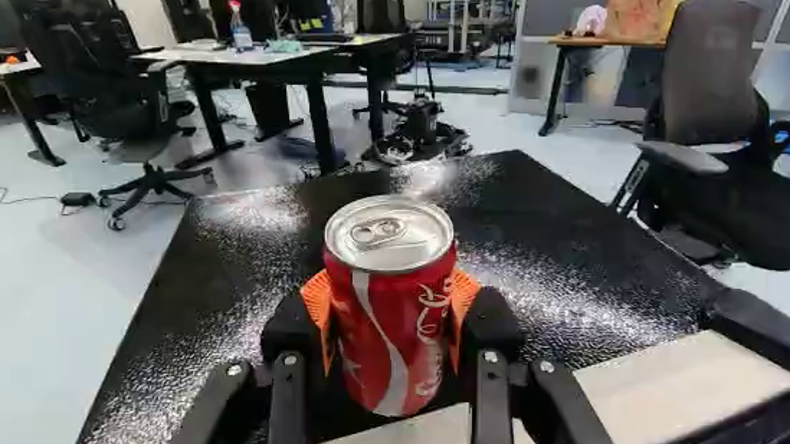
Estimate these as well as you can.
1. How much length does the red-and-silver drink can have?
About 0.114 m.
2. What's the actual width across the red-and-silver drink can?
About 0.049 m.
3. How far away from the viewer does the red-and-silver drink can sit?
About 0.141 m.
